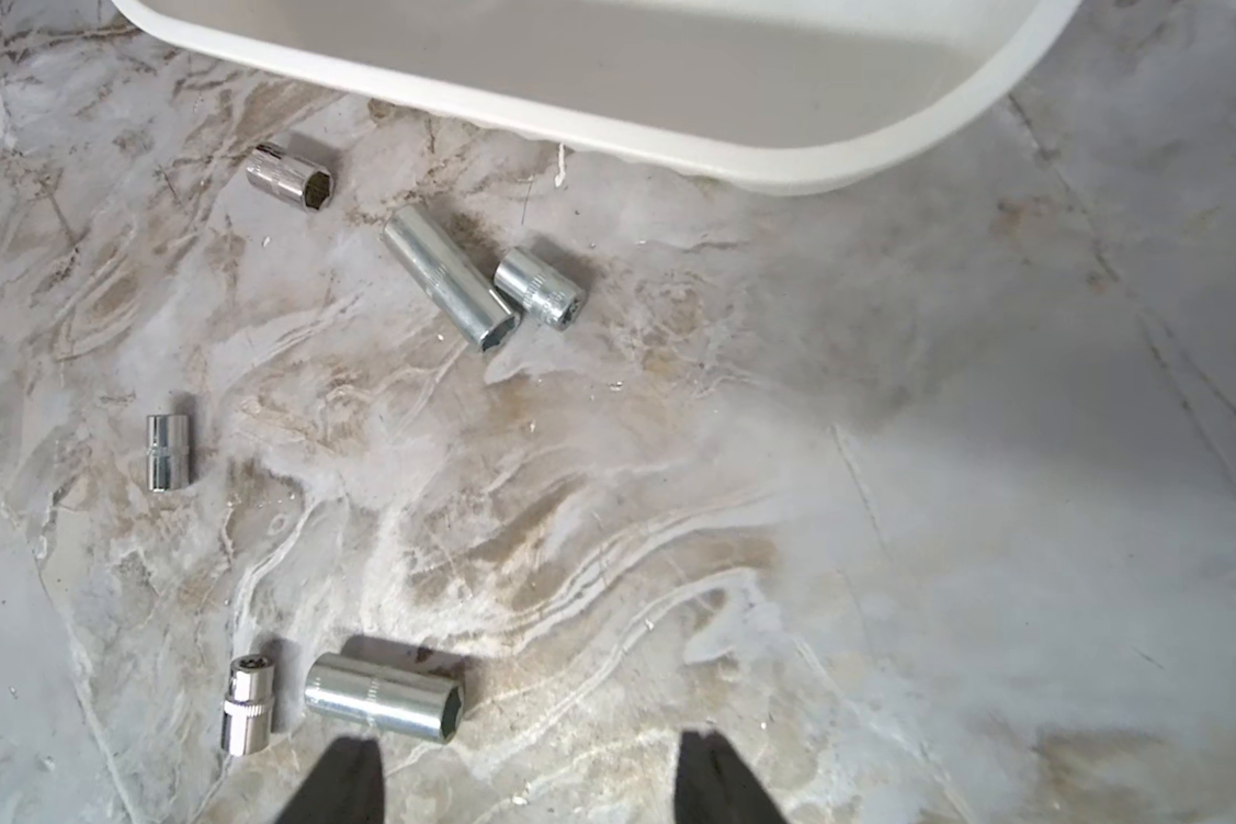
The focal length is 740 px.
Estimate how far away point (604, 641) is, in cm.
21.4
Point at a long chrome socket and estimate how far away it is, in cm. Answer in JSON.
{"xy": [419, 244], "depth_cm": 22.3}
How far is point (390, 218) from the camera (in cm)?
22.8
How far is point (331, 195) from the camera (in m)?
0.252
